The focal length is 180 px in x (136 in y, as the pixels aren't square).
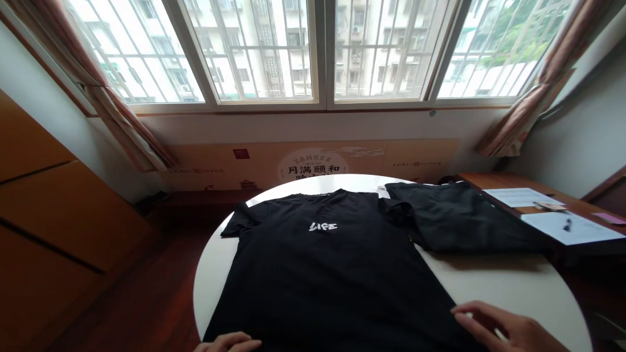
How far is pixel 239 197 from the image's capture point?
1.769 metres

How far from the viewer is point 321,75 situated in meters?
1.188

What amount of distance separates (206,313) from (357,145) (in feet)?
4.554

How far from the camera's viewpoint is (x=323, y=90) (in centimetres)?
123.3

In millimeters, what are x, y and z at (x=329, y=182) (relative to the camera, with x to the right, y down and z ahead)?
(72, 37, 786)

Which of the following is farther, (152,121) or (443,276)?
(152,121)

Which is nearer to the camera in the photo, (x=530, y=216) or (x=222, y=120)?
(x=530, y=216)

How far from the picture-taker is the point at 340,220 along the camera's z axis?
1.647ft

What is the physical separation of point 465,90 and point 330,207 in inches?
88.32

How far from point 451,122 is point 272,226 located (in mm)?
1595

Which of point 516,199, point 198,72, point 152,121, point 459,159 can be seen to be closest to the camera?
point 516,199

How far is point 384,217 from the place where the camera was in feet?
1.643

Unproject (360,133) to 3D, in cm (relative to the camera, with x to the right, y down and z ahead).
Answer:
(35.7, -41.8, 138.8)

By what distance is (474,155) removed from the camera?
4.869ft

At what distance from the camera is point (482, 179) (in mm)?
1269

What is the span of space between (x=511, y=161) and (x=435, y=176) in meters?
0.546

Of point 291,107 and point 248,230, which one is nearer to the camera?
point 248,230

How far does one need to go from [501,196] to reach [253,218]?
138.4cm

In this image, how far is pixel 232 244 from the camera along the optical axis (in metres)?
0.445

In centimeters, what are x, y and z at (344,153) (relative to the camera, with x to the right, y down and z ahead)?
(25.5, -23.4, 146.9)

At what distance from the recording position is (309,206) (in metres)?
0.576

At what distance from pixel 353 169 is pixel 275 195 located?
101.4 centimetres

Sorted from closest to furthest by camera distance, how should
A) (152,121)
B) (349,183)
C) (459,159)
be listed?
1. (349,183)
2. (152,121)
3. (459,159)
